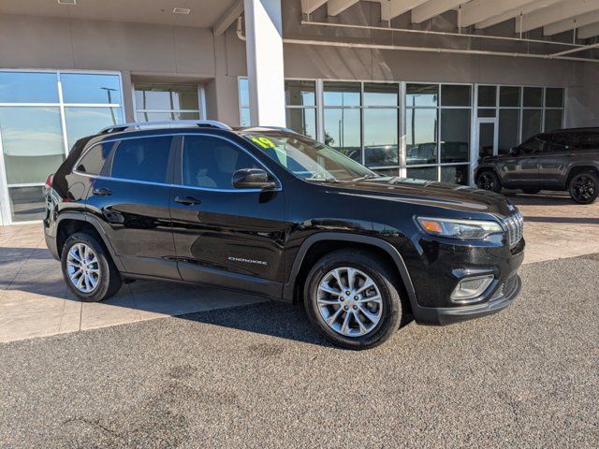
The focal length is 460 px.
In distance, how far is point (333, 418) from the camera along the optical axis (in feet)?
9.14

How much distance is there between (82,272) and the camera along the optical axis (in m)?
5.02

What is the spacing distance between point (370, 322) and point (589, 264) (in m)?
4.11

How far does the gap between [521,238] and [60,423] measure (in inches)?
146

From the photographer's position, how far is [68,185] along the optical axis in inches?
201

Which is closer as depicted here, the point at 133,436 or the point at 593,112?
the point at 133,436

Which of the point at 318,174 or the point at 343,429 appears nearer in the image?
the point at 343,429

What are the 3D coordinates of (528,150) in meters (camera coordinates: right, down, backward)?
(6.29, -2.05, -12.58)

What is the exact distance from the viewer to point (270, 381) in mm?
3250

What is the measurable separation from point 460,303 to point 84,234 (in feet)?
12.8

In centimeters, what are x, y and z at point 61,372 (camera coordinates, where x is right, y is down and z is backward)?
(-181, 113, -348)

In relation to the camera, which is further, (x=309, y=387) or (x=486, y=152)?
(x=486, y=152)

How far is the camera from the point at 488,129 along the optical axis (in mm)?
16562

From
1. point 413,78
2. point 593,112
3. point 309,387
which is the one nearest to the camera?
point 309,387

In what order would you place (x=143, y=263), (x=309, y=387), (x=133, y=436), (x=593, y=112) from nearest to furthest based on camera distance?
1. (x=133, y=436)
2. (x=309, y=387)
3. (x=143, y=263)
4. (x=593, y=112)

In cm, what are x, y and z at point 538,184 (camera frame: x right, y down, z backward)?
(645, -107, -1233)

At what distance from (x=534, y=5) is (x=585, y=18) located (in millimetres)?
2951

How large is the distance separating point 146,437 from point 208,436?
36 centimetres

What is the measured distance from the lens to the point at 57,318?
15.2ft

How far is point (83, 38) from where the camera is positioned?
1101 cm

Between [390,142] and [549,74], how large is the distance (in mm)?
7414

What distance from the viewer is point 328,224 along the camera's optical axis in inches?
141

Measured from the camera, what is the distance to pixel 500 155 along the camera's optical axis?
13391 mm
